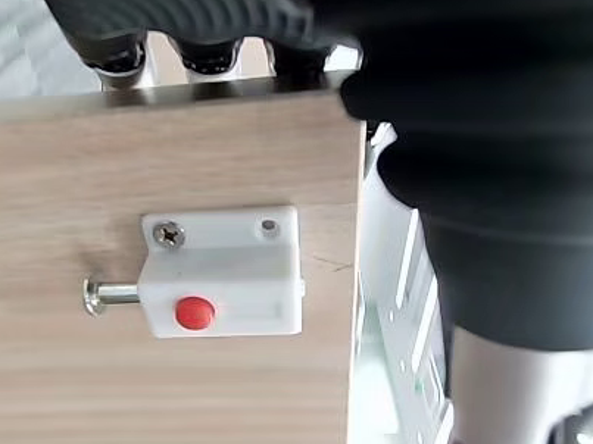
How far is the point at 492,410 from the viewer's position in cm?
7.8

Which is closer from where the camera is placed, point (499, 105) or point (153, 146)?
point (499, 105)

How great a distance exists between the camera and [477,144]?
6.2cm

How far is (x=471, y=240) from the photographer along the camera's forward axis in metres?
0.07

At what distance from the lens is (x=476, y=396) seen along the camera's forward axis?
7.9 centimetres

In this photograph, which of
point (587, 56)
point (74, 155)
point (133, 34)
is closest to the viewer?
point (587, 56)

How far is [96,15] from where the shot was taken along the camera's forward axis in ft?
0.26

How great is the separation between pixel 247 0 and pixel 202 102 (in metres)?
0.05

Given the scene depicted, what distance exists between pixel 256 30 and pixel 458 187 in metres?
0.04

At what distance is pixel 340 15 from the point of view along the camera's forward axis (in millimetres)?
65

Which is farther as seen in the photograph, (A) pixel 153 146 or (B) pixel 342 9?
(A) pixel 153 146

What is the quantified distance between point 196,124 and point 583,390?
100 millimetres

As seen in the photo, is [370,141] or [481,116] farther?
[370,141]

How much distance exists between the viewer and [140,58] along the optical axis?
12.1 cm

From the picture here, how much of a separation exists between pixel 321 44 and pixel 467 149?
0.109 feet

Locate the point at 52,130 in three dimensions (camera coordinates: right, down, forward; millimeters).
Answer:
(-70, -26, 130)

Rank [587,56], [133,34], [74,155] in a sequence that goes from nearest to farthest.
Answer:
[587,56]
[133,34]
[74,155]

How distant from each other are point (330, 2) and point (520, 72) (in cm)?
2.5

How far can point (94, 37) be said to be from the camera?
0.09m

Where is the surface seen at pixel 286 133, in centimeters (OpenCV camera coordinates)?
(-0.3, -2.2, 12.3)

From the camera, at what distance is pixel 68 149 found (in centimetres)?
13.0

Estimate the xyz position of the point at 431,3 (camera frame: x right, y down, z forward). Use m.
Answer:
(0.014, -0.023, 0.056)
